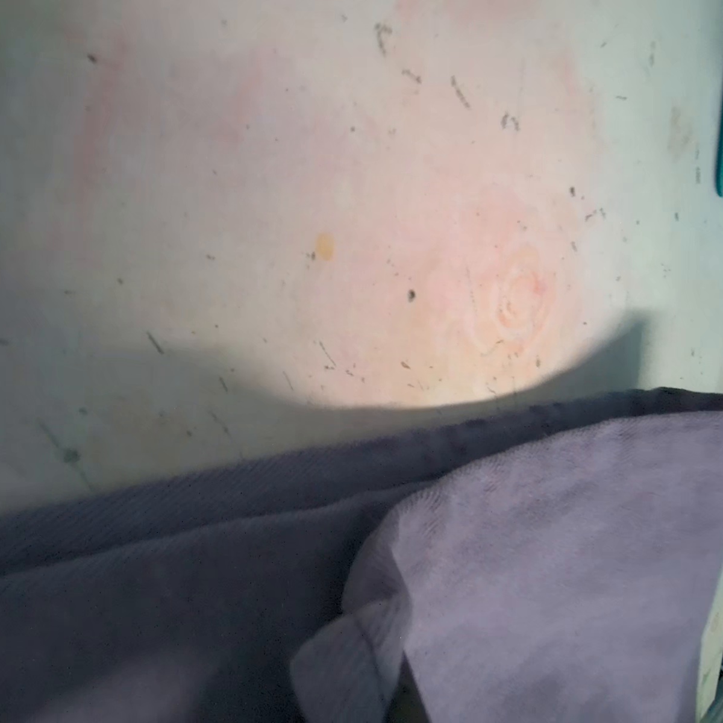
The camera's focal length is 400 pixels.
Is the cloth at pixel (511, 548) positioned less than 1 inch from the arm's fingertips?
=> No.
